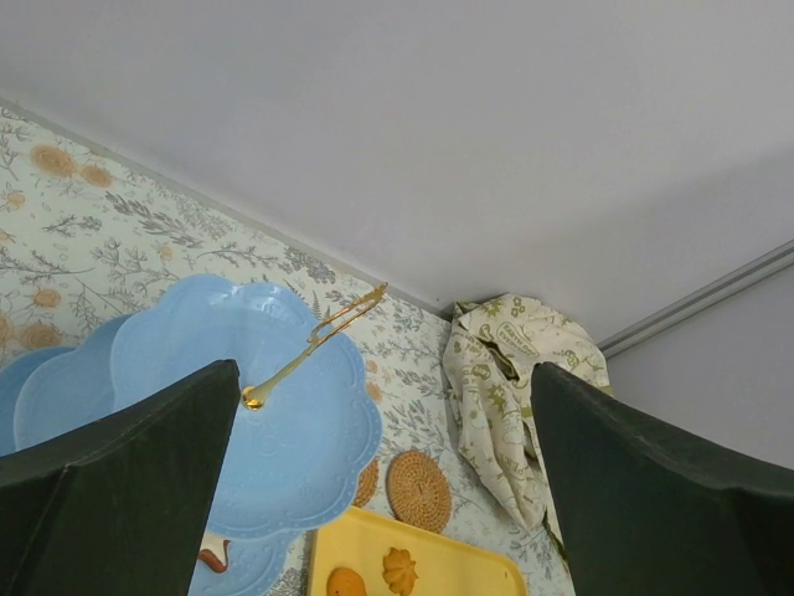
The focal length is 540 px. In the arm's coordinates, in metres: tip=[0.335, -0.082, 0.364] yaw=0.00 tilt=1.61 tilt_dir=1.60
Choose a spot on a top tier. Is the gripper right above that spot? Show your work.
Top tier: at (276, 428)
Going straight down, the gripper lands: below the picture
Gap right in the picture ≈ 0.044 m
Gap up in the picture ≈ 0.063 m
Picture right, in the arm's axes = (cos(yaw), sin(yaw)) = (cos(0.00), sin(0.00)) = (1.000, 0.000)
Picture up, in the arm's axes = (-sin(yaw), cos(yaw)) = (0.000, 1.000)
Move = gap right × picture right + gap up × picture up = 0.044 × (1.000, 0.000) + 0.063 × (0.000, 1.000) = (0.044, 0.063) m
Goal = tip + move = (0.335, -0.082) + (0.044, 0.063) = (0.379, -0.019) m
Distance to move = √(0.044² + 0.063²) = 0.077 m
Lined up (within 0.02 m)? 0.077 ≥ 0.02, so no
